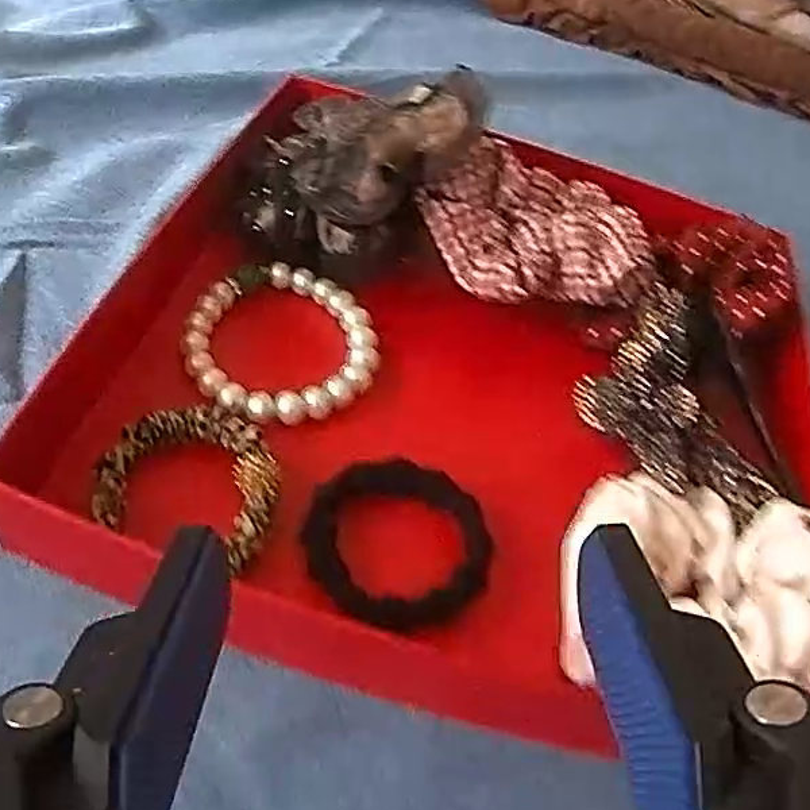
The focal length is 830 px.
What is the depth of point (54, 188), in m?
0.319
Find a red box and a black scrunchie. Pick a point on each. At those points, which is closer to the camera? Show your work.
Red box: at (469, 394), depth ≈ 28.2 cm
Black scrunchie: at (380, 474), depth ≈ 24.5 cm
Comparison: 24.5 < 28.2
Closer: black scrunchie
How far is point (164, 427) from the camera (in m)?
0.238
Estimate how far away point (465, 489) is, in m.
0.246
